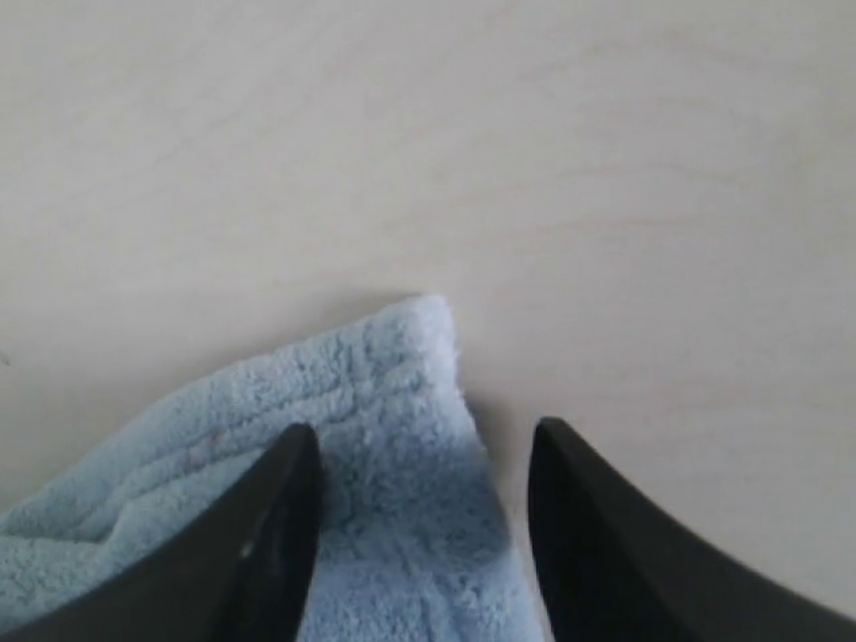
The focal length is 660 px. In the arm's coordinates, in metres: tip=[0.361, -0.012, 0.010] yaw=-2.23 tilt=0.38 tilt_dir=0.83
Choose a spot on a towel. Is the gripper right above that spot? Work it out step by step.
Towel: at (389, 403)
Going straight down, the gripper lands at: (427, 464)
Error right in the picture ~ -0.009 m
Error up in the picture ~ 0.010 m
Picture right, in the arm's axes = (cos(yaw), sin(yaw)) = (cos(-2.23), sin(-2.23)) = (-0.612, -0.790)
Picture up, in the arm's axes = (-sin(yaw), cos(yaw)) = (0.790, -0.612)
Move = error right * picture right + error up * picture up = -0.009 * (-0.612, -0.790) + 0.010 * (0.790, -0.612) = (0.013, 0.001) m
Target = tip + move = (0.361, -0.012) + (0.013, 0.001) = (0.374, -0.011) m
Length of the move = sqrt(0.013**2 + 0.001**2) = 0.013 m
Lined up (within 0.02 m)? 0.013 < 0.02, so yes
